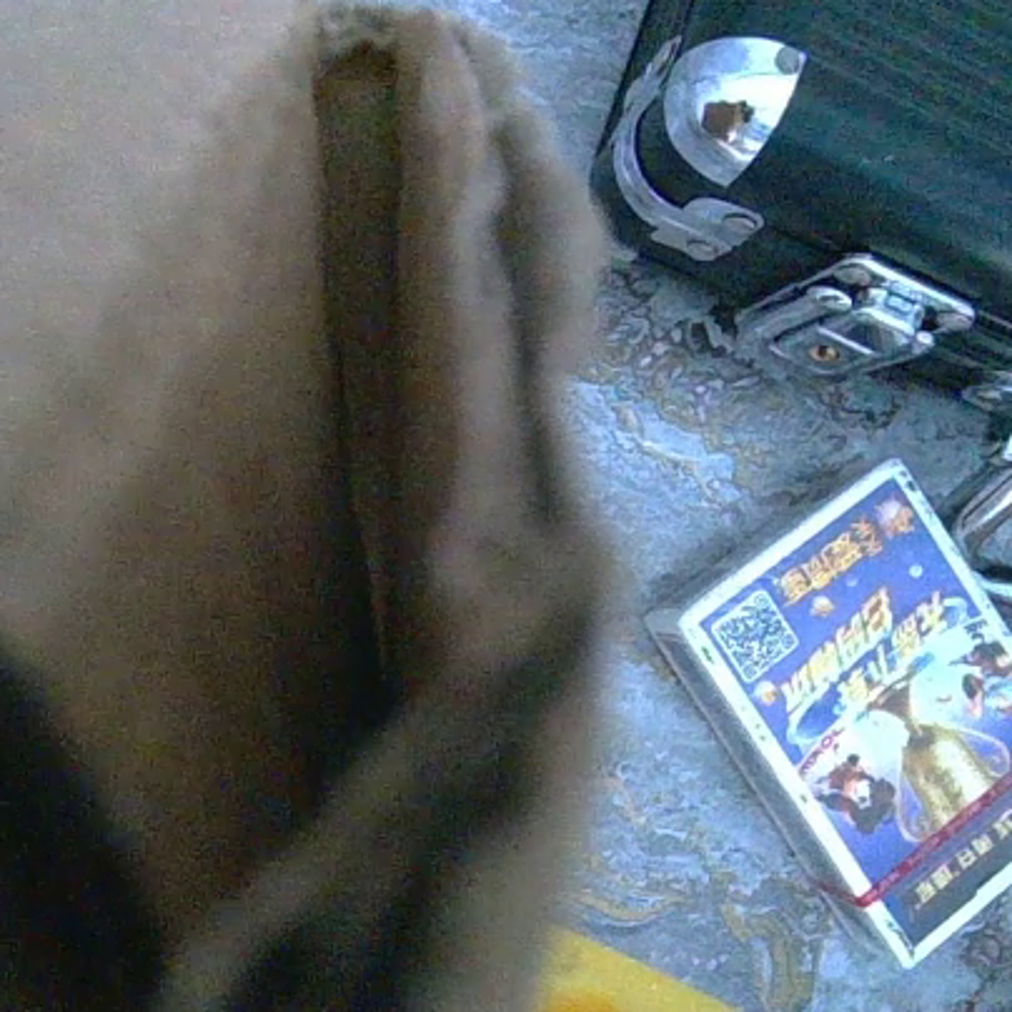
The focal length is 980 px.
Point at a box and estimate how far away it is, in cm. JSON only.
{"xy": [852, 665], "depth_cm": 19.7}
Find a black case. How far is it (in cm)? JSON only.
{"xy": [965, 139], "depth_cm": 15.0}
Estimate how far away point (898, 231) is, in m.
0.157
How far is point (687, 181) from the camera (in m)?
0.162
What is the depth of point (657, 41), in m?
0.176
